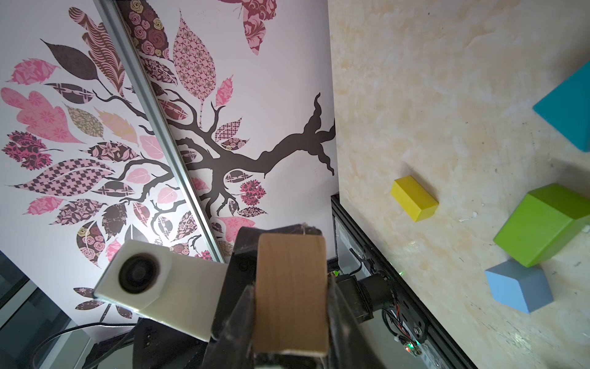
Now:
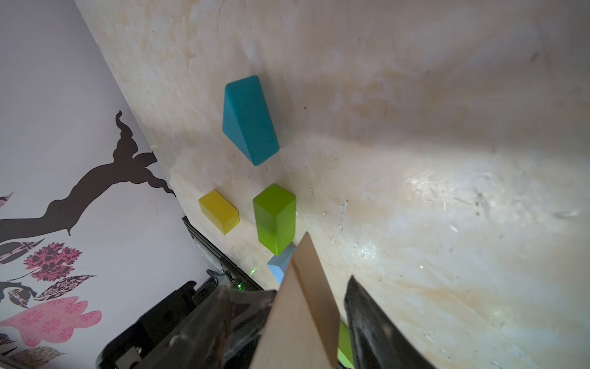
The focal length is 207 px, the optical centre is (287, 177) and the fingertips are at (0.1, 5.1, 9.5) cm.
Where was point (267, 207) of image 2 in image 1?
[561, 206]
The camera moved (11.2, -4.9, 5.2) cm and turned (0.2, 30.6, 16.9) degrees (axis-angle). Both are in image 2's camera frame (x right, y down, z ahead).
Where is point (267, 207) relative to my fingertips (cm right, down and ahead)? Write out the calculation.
In image 1: (561, 206)
Lens distortion: small
With the camera's turn undone = (561, 206) rotated by (-0.2, -30.6, -16.9) degrees = (371, 157)
Shift in x = 371 - 267 = 104 px
Pixels from centre = 371 - 287 = 84 px
Depth = (focal length * move right - pixels from centre * move ahead) / shift = (207 * 11.2 - 84 * 5.2) / 104 = (2318.4 - 436.8) / 104 = 1881.6 / 104 = 18.1 cm
Right of the camera: about -1.8 cm
Down from the camera: about 2.4 cm
From the fingertips = (right, down, depth) - fingertips = (-1.8, 2.4, 18.1) - (0.1, 5.1, 9.5) = (-1.9, -2.7, 8.6) cm
Between the fingers? no
